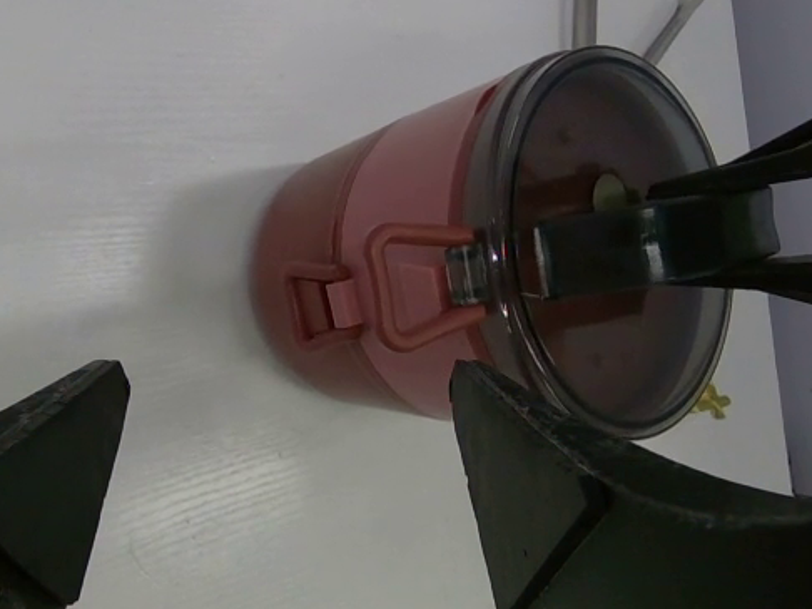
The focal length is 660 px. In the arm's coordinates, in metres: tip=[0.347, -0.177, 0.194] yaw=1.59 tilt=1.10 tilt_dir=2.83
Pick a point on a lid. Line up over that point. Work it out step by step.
Lid: at (583, 127)
Spot straight below the gripper: (96, 375)
Gap right in the picture ~ 0.132 m
Gap up in the picture ~ 0.087 m
Picture right, in the arm's axes = (cos(yaw), sin(yaw)) = (cos(1.59), sin(1.59)) = (-0.019, 1.000)
Picture up, in the arm's axes = (-sin(yaw), cos(yaw)) = (-1.000, -0.019)
Move = gap right * picture right + gap up * picture up = 0.132 * (-0.019, 1.000) + 0.087 * (-1.000, -0.019) = (-0.090, 0.130) m
New position = tip + move = (0.347, -0.177) + (-0.090, 0.130) = (0.257, -0.047) m
Length of the move = sqrt((-0.090)**2 + 0.130**2) = 0.158 m
Lined up before moving (within 0.02 m)? 0.158 >= 0.02, so no
